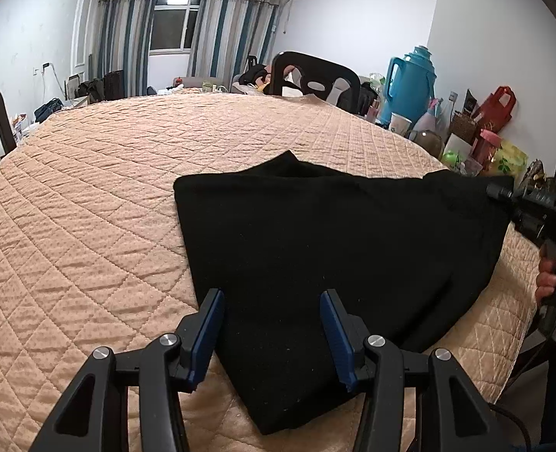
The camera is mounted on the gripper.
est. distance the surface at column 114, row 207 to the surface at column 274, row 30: 475 cm.
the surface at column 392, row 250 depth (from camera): 18 cm.
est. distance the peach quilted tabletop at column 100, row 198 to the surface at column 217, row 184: 11 cm.
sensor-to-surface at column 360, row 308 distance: 14 cm.
